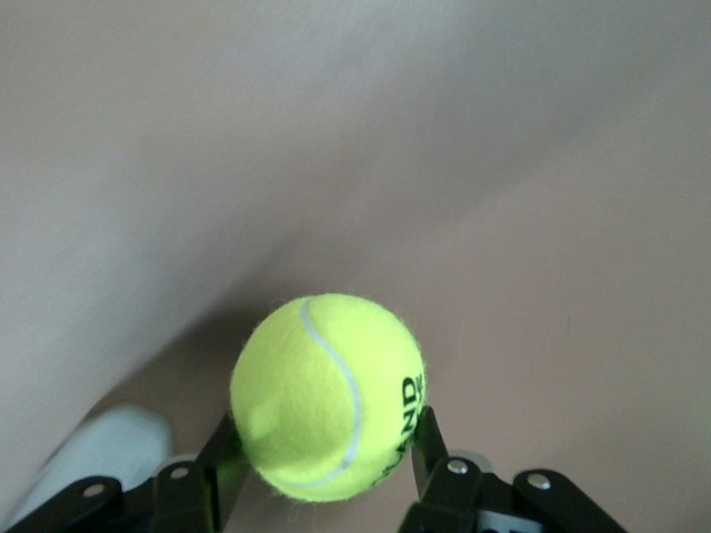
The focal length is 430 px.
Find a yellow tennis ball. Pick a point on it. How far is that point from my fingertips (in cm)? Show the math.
Where the fingertips would meet: at (329, 424), depth ≈ 16.4 cm
Yellow tennis ball: at (327, 388), depth ≈ 13.2 cm
Forward = object depth − fingertip depth = 13.2 − 16.4 = -3.2 cm
Right of the fingertips ≈ 0.1 cm
Down from the fingertips ≈ -2.3 cm
Distance = √(forward² + right² + down²) = √((-3.2)² + 0.1² + (-2.3)²) = 3.9 cm
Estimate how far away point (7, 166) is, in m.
0.23
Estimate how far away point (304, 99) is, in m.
0.24
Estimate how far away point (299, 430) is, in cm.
13.3
